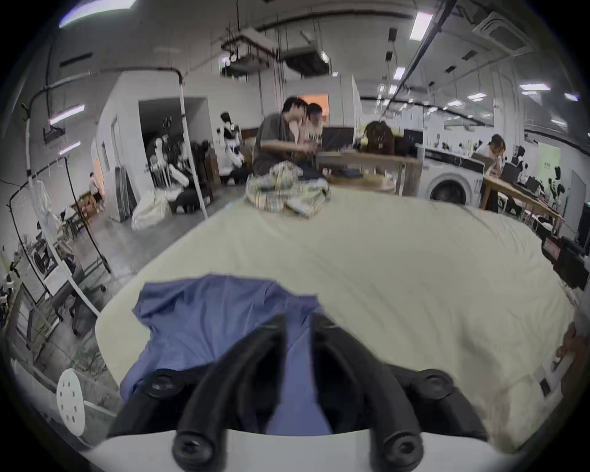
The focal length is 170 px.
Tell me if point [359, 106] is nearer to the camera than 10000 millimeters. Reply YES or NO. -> YES
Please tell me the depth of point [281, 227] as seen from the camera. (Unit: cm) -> 54.2 centimeters
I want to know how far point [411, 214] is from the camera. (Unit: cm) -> 59.9 centimeters
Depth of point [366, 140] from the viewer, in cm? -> 105.5 centimeters
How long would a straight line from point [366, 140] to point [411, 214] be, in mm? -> 747 millimeters
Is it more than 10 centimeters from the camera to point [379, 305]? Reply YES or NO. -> YES
